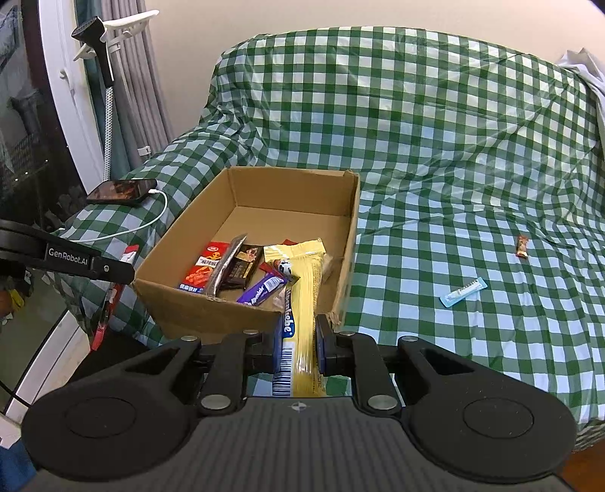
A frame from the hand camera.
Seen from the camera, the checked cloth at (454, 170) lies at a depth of 633 millimeters.
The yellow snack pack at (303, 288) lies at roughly 144 millimeters from the camera.
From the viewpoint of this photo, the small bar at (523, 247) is 478 millimeters away.
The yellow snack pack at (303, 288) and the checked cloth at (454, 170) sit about 671 millimeters from each other.
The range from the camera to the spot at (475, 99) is 555 millimeters.
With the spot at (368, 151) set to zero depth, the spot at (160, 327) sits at -312 millimeters.
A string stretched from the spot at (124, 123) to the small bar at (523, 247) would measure 1208 millimeters.
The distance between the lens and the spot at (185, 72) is 878 millimeters.
